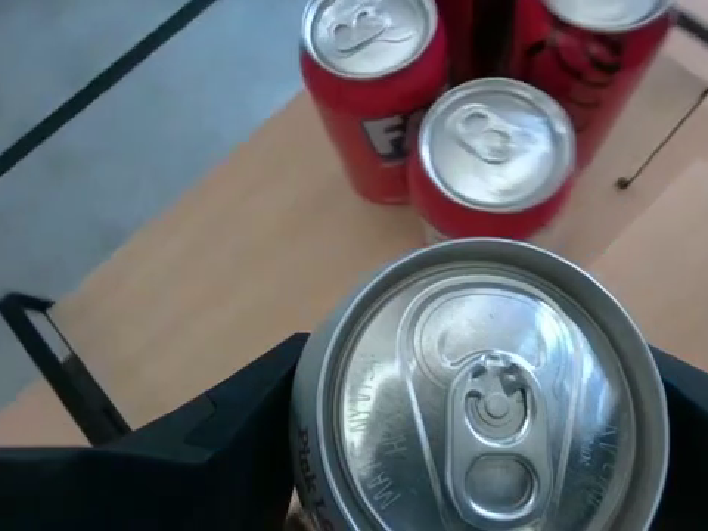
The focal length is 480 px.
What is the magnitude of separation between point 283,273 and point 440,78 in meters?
0.155

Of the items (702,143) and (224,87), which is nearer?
(702,143)

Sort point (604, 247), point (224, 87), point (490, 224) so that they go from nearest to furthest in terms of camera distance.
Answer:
point (490, 224)
point (604, 247)
point (224, 87)

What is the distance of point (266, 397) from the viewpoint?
0.244ft

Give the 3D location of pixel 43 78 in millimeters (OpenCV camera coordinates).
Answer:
(-1041, -629, 1704)

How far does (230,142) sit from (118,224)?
0.411 metres

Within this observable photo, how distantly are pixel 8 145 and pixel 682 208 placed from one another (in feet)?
6.262

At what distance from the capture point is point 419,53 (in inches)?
7.32

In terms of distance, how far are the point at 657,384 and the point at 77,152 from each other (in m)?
1.813

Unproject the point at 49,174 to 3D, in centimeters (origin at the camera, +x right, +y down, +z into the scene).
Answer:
(-95.0, -28.4, 158.1)

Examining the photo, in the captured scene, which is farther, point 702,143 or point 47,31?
point 47,31

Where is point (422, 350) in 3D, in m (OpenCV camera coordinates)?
(0.012, 0.014, 0.080)

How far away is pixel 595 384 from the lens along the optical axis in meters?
0.076

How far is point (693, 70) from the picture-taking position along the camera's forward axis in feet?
0.932

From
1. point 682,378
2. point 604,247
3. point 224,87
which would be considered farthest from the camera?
point 224,87

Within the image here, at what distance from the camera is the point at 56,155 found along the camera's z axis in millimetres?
1599

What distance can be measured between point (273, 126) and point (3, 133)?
175.2 centimetres

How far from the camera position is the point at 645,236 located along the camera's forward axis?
16.13 inches

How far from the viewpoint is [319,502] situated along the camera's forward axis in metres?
0.073

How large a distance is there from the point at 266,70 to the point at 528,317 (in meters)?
1.635

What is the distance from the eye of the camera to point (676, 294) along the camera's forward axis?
0.392 metres

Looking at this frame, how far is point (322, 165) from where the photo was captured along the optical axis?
316mm

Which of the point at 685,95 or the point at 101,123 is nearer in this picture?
the point at 685,95
